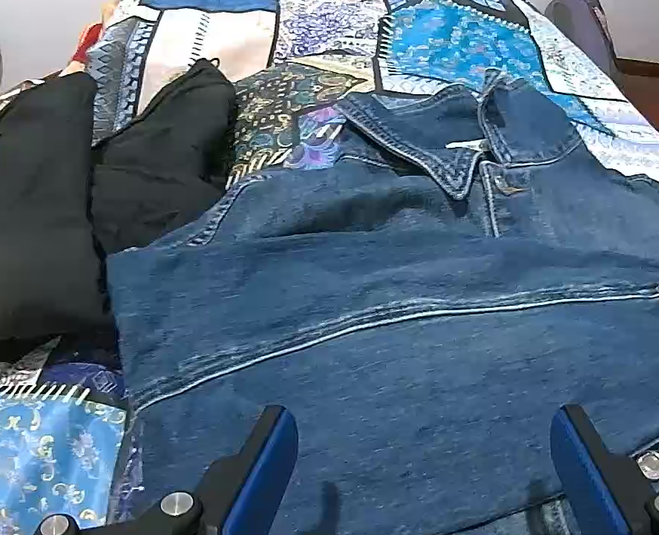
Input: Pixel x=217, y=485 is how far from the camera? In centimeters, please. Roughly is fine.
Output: About 8 cm.
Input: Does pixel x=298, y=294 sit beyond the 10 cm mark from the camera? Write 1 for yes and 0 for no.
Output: 1
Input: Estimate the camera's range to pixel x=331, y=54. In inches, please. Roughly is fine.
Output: The camera is 18 in from pixel x=331, y=54.
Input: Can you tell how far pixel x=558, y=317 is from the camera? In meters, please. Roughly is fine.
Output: Somewhere near 0.21 m.
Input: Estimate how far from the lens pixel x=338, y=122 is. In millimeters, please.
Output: Its depth is about 345 mm.
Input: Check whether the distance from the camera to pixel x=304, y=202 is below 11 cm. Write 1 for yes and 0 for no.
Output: 0
